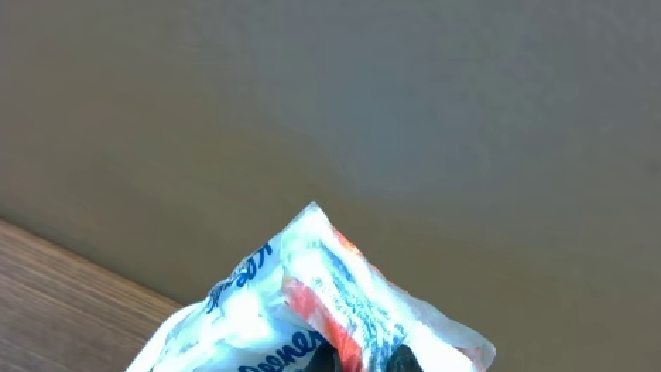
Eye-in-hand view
Operator: What distance is the spot at pixel (136, 268) from the camera at?
Robot: 28.0 centimetres
Operator: How far from the spot at pixel (30, 269) is the spot at pixel (510, 60)?
Robot: 27.4 centimetres
Operator: What distance is the spot at pixel (510, 60) from the camera at?
Robot: 17.1 centimetres
Operator: Estimate the distance from the camera to the spot at pixel (567, 273).
Robot: 20.6 centimetres
Operator: What distance separates the spot at pixel (482, 163) from the camera?
Robot: 19.3 centimetres
Operator: From this vantage point, how far off is the spot at pixel (30, 269)?
Robot: 26.9 centimetres
Operator: Need the closer of the spot at pixel (420, 338) and the spot at pixel (156, 352) to the camera.
Robot: the spot at pixel (420, 338)
Operator: What's the spatial distance between the spot at pixel (567, 273) and the spot at pixel (156, 352)?
Robot: 17.9 centimetres
